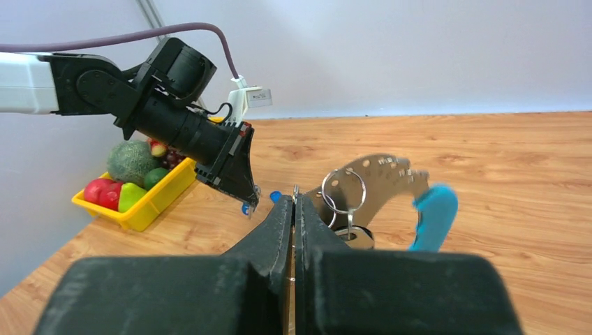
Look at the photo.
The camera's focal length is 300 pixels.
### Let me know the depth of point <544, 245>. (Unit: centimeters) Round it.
36 centimeters

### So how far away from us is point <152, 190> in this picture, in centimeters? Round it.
62 centimeters

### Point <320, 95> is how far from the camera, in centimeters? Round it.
78 centimeters

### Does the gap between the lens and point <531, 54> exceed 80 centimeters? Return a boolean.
False

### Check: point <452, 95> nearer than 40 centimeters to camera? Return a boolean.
False

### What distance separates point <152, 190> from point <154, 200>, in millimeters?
24 millimeters

